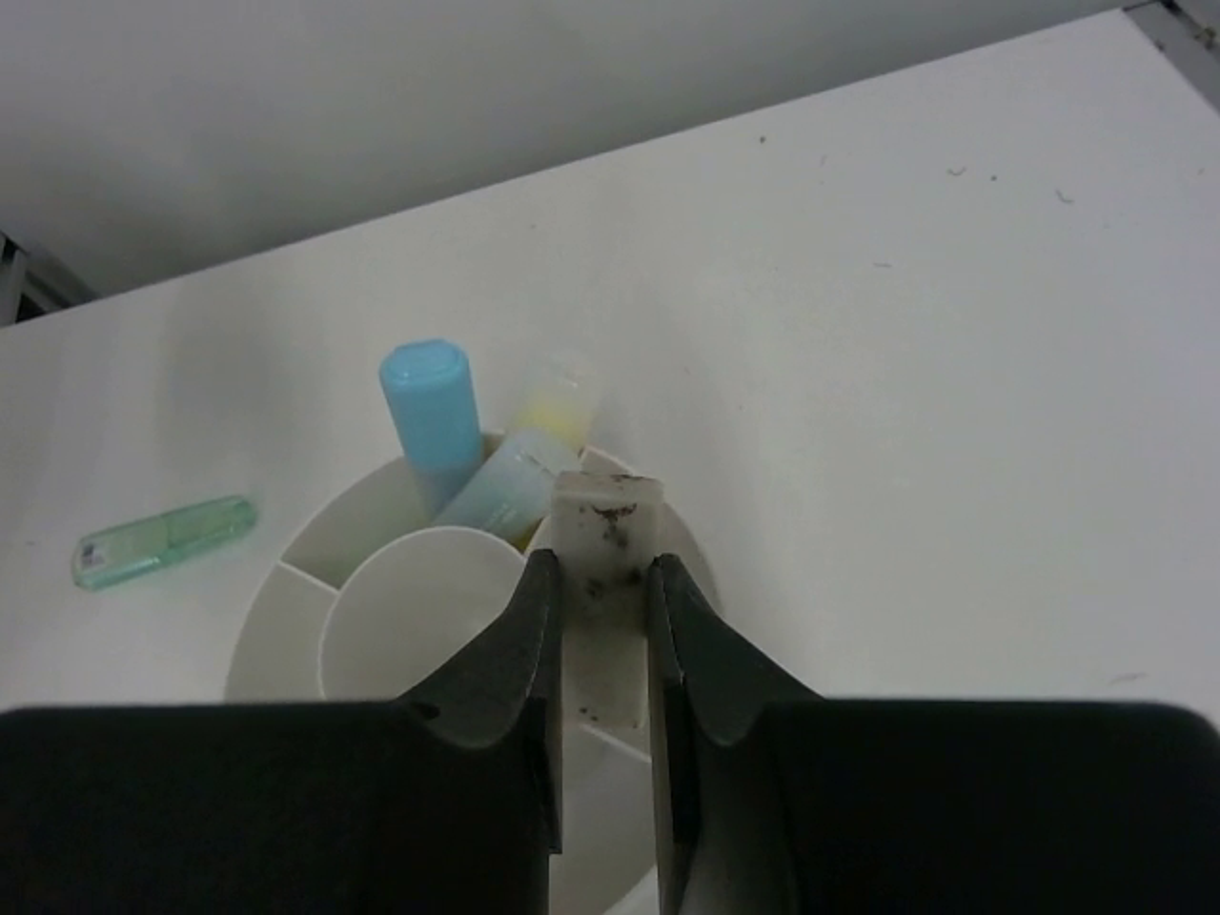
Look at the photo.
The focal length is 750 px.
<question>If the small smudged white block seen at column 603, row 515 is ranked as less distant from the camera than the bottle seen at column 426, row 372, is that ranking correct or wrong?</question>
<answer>correct</answer>
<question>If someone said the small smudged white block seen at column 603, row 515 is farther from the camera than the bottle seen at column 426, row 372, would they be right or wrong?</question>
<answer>wrong</answer>
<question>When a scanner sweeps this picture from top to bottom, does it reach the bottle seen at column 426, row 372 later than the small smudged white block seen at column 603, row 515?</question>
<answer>no</answer>
